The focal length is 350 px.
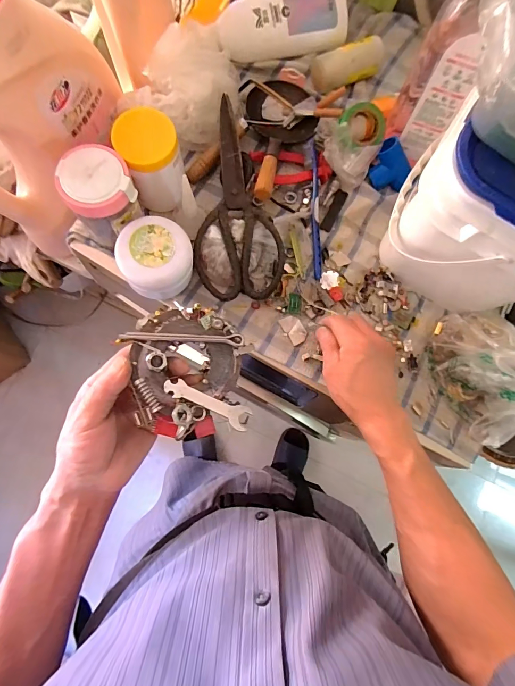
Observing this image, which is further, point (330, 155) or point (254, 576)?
point (330, 155)

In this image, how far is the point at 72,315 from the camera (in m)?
1.347

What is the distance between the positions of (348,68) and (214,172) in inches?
9.19

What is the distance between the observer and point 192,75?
1.401 ft

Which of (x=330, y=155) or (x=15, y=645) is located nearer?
(x=15, y=645)

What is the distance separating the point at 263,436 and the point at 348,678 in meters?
1.244

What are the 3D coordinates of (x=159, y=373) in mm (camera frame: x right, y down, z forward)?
(-86, 27, 313)

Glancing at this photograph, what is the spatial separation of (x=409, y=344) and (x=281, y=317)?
173 millimetres

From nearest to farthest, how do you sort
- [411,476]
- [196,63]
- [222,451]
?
1. [411,476]
2. [196,63]
3. [222,451]

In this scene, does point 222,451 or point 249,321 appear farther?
point 222,451

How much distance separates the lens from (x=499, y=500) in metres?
1.798

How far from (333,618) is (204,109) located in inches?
21.24

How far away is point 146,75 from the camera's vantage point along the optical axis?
43.2 cm

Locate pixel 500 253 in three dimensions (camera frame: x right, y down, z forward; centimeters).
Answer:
(22.0, -8.1, 32.1)

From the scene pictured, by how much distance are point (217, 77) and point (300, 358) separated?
367mm

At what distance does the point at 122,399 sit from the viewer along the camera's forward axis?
1.096 feet

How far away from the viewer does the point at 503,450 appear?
964mm

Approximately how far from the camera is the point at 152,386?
11.98 inches

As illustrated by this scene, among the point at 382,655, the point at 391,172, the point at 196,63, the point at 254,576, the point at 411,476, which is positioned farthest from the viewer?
the point at 391,172

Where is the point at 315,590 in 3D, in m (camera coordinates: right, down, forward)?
(0.042, 0.179, 0.257)

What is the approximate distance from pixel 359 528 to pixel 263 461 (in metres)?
0.986

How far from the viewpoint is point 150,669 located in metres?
0.201

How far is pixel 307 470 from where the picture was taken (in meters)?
1.295
